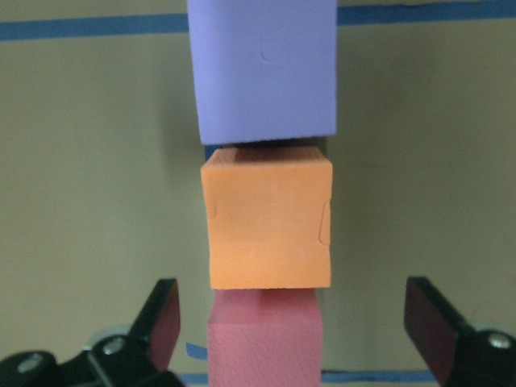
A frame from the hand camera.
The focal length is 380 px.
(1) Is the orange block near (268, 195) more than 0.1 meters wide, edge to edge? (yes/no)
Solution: no
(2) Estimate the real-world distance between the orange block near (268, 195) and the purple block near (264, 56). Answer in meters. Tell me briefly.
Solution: approx 0.059 meters
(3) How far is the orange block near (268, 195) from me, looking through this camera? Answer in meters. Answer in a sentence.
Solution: It's about 0.168 meters away.
